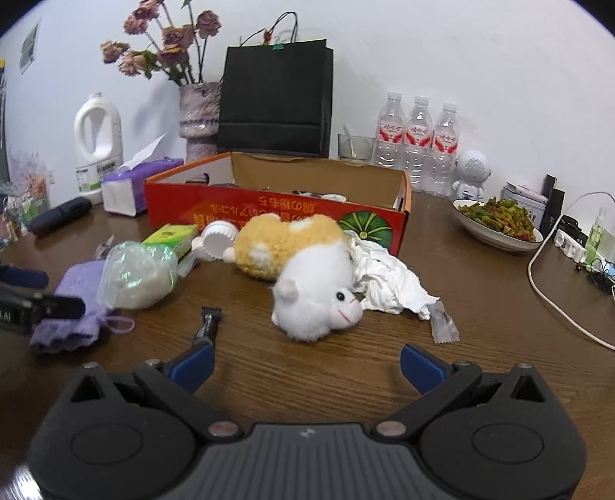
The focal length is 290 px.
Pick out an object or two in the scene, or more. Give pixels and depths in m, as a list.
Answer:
- white cap [219,240]: 0.285 m
- orange cardboard box [269,206]: 0.285 m
- yellow-and-white plush toy [303,269]: 0.203 m
- black candy bar [207,325]: 0.204 m
- purple cloth pouch [79,329]: 0.168 m
- crumpled white tissue [384,281]: 0.239 m

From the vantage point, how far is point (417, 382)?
0.114 m

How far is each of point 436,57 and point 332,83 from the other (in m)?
0.262

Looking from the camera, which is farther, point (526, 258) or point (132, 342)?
point (526, 258)

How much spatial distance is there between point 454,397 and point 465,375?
0.049 feet

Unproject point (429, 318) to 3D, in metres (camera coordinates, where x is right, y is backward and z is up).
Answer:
(0.101, -0.223, -0.034)

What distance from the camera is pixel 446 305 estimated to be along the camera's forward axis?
0.254 metres

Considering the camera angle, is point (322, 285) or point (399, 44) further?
point (399, 44)

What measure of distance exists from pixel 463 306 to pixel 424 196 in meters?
0.415

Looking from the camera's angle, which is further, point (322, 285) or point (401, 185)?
point (401, 185)

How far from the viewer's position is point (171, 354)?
186mm

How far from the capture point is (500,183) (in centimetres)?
57.1

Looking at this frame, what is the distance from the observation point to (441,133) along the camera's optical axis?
0.526 metres

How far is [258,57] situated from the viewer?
50.3 centimetres

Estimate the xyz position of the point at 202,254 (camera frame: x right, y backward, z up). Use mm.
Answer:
(-113, -292, 25)

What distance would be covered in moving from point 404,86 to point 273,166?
1.246 feet

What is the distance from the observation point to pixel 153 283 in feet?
0.674

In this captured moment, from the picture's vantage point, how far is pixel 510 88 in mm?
437
